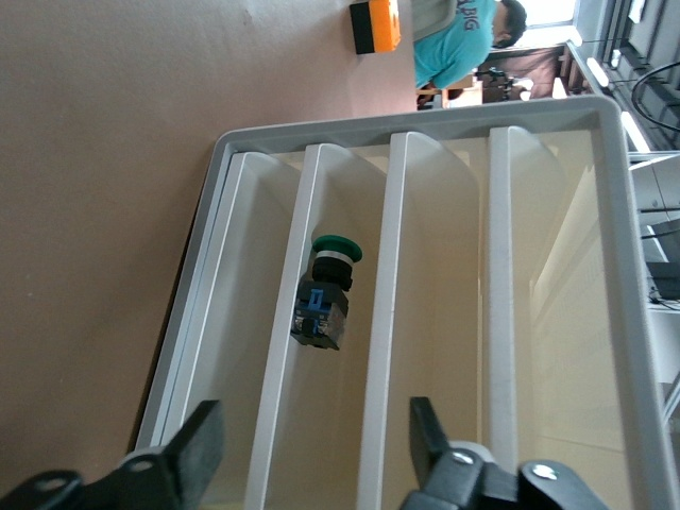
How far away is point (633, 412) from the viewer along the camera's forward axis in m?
0.200

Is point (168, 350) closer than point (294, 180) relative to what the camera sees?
Yes

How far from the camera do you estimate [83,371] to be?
0.228m

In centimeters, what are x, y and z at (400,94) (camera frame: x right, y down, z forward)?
(15.7, -45.9, 113.7)

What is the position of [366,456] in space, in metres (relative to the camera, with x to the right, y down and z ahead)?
(0.012, 0.104, 0.217)

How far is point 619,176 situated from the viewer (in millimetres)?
244

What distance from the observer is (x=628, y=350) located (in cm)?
21.0

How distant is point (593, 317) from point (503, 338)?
0.071 metres

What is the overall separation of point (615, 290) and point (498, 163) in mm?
102

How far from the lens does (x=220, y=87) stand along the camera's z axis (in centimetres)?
33.9

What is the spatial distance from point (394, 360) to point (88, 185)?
20.0 cm

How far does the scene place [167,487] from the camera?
10.2 centimetres

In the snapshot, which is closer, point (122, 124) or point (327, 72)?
point (122, 124)

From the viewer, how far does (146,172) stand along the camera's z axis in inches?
10.52

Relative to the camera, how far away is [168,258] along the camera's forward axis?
289mm

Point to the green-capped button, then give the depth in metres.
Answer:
[325, 291], 0.280 metres

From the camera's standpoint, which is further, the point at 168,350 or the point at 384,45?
the point at 384,45

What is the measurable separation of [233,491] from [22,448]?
4.56 inches
